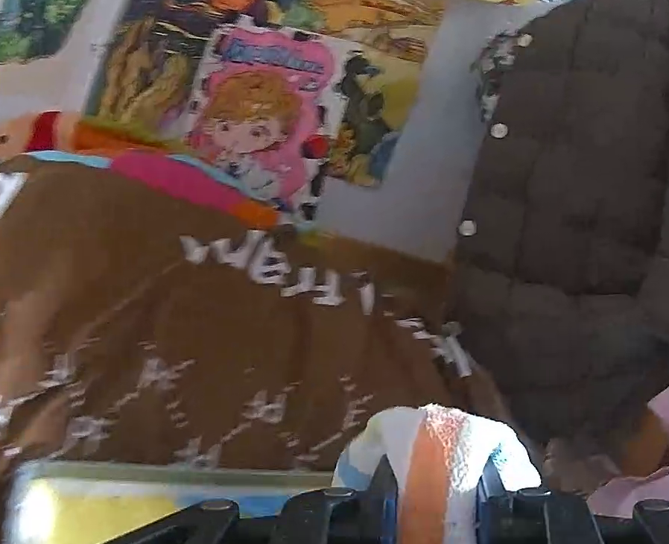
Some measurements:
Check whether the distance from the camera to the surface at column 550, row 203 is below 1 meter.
Yes
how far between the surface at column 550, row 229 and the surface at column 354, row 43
0.494 meters
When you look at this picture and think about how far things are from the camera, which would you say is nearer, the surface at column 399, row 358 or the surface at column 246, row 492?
The surface at column 246, row 492
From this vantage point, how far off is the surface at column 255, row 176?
0.941 meters
